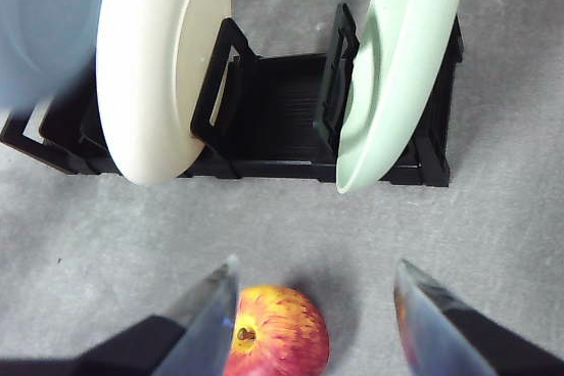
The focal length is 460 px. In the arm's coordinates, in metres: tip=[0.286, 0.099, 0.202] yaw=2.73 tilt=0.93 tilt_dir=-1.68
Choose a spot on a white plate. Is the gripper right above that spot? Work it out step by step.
White plate: pixel (161, 56)
Where the gripper would land: (423, 362)
Gap right in the picture ≈ -0.112 m
Gap up in the picture ≈ 0.153 m
Picture right, in the arm's axes = (cos(yaw), sin(yaw)) = (cos(2.73), sin(2.73)) = (-0.916, 0.400)
Picture up, in the arm's axes = (-sin(yaw), cos(yaw)) = (-0.400, -0.916)
Move = gap right × picture right + gap up × picture up = -0.112 × (-0.916, 0.400) + 0.153 × (-0.400, -0.916) = (0.041, -0.185) m
New position = tip + move = (0.286, 0.099) + (0.041, -0.185) = (0.327, -0.086) m
Distance to move = √(0.041² + (-0.185)²) = 0.189 m
Lined up (within 0.02 m)? 0.189 ≥ 0.02, so no
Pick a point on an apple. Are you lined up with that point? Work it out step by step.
Apple: pixel (277, 345)
Where the gripper would land: (423, 362)
Gap right in the picture ≈ -0.074 m
Gap up in the picture ≈ 0.004 m
Picture right, in the arm's axes = (cos(yaw), sin(yaw)) = (cos(2.73), sin(2.73)) = (-0.916, 0.400)
Picture up, in the arm's axes = (-sin(yaw), cos(yaw)) = (-0.400, -0.916)
Move = gap right × picture right + gap up × picture up = -0.074 × (-0.916, 0.400) + 0.004 × (-0.400, -0.916) = (0.066, -0.033) m
New position = tip + move = (0.286, 0.099) + (0.066, -0.033) = (0.352, 0.066) m
Distance to move = √(0.066² + (-0.033)²) = 0.074 m
Lined up (within 0.02 m)? 0.074 ≥ 0.02, so no
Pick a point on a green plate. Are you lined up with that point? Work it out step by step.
Green plate: pixel (402, 53)
Where the gripper would land: (423, 362)
Gap right in the picture ≈ 0.028 m, ignoring height (the point only appears left of the landing spot because of the viewpoint)
Gap up in the picture ≈ 0.102 m
Picture right, in the arm's axes = (cos(yaw), sin(yaw)) = (cos(2.73), sin(2.73)) = (-0.916, 0.400)
Picture up, in the arm's axes = (-sin(yaw), cos(yaw)) = (-0.400, -0.916)
Move = gap right × picture right + gap up × picture up = 0.028 × (-0.916, 0.400) + 0.102 × (-0.400, -0.916) = (-0.066, -0.082) m
New position = tip + move = (0.286, 0.099) + (-0.066, -0.082) = (0.220, 0.017) m
Distance to move = √((-0.066)² + (-0.082)²) = 0.105 m
Lined up (within 0.02 m)? 0.105 ≥ 0.02, so no
